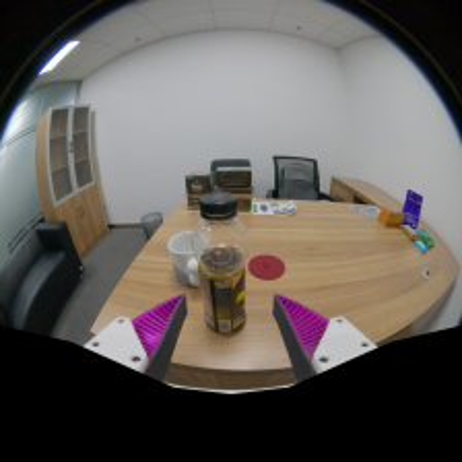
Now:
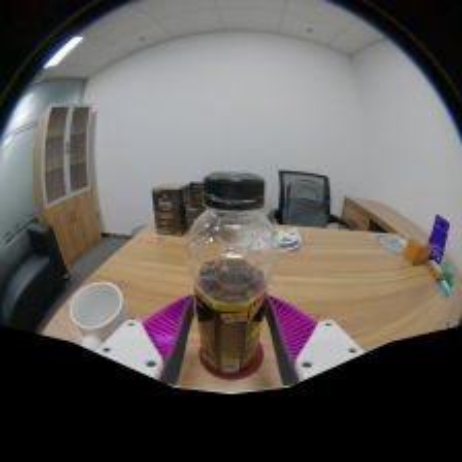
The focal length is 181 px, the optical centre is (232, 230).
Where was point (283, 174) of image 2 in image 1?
[277, 159]
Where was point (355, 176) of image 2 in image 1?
[342, 158]
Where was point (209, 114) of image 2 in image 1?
[207, 108]
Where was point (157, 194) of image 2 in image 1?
[190, 180]
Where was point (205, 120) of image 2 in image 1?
[204, 113]
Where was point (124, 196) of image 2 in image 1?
[130, 187]
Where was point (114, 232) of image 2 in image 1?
[120, 222]
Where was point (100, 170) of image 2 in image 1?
[103, 165]
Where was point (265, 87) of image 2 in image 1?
[257, 82]
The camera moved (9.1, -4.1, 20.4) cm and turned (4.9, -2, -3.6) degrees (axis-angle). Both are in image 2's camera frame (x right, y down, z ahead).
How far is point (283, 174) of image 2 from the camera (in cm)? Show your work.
In image 1: (277, 159)
Lens distortion: too large to triangulate
Depth by eye: about 127.8 cm
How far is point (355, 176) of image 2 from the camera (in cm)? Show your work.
In image 1: (342, 158)
Lens distortion: too large to triangulate
Depth by eye: about 145.9 cm
